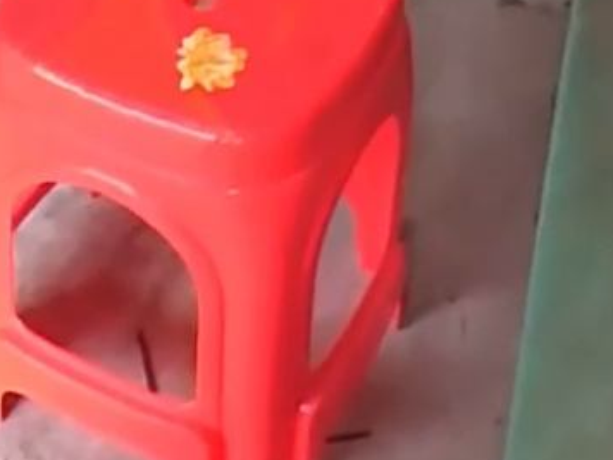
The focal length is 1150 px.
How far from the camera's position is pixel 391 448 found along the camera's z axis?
117.4cm

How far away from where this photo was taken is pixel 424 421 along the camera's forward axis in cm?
119.4

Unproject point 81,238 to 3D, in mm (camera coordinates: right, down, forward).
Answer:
(-259, 10, 1312)

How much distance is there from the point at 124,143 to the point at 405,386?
1.613 ft

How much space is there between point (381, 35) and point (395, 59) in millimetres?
51

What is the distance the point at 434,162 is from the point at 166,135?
69.6cm

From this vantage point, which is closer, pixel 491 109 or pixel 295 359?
pixel 295 359

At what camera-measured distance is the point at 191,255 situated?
918 millimetres

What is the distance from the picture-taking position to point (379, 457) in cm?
116.9

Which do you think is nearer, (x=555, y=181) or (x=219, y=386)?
(x=555, y=181)

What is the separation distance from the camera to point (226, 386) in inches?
39.61

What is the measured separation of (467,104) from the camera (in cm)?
155.1

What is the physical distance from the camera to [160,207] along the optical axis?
893 mm

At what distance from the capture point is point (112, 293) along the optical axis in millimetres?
1232

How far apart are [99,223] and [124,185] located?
1.444ft

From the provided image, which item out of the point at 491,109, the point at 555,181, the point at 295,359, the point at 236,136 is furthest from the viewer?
the point at 491,109

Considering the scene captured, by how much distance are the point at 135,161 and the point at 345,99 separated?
16.6 centimetres

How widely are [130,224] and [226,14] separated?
441mm

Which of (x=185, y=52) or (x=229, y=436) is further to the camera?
(x=229, y=436)

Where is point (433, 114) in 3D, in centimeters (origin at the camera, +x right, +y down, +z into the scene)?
(16.9, -15.6, 157.1)

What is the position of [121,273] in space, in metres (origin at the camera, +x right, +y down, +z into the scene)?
(-0.216, 0.050, 1.331)

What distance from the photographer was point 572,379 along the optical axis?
0.546 meters

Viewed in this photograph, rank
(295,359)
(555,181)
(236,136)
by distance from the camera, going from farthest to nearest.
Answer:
(295,359) > (236,136) > (555,181)
